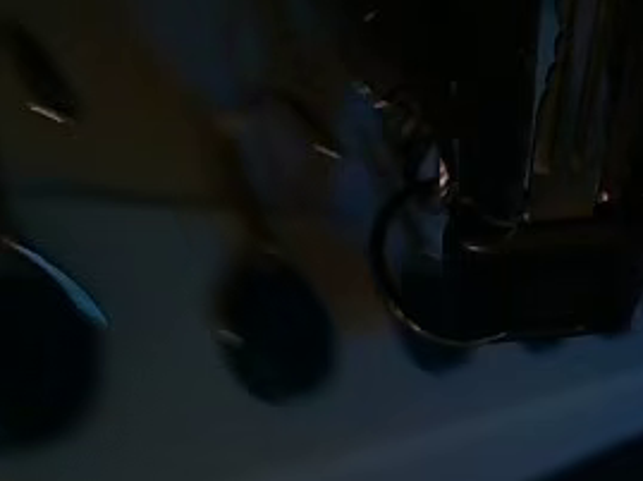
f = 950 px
Give me the range from the camera to the surface at (455, 175).
The depth is 9.8 cm.
Give an estimate of the distance between the surface at (579, 192) and the surface at (515, 226).
Around 0.8 cm.
camera to the surface at (579, 192) distance pls
The depth is 10.1 cm.
